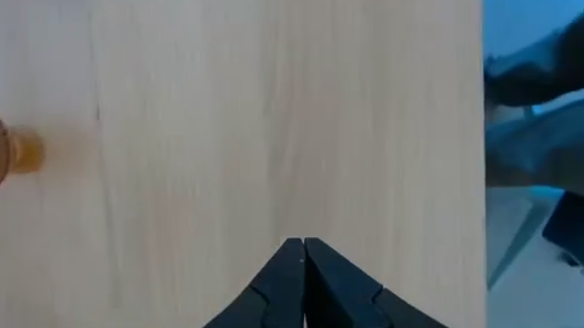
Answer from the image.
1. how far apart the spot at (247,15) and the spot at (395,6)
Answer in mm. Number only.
75
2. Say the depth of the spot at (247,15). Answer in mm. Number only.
190
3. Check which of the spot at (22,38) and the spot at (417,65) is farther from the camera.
spot at (22,38)
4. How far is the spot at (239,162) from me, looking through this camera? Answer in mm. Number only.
192
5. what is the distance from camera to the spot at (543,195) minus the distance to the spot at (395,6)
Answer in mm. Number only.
1026
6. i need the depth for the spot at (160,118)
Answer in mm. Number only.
182
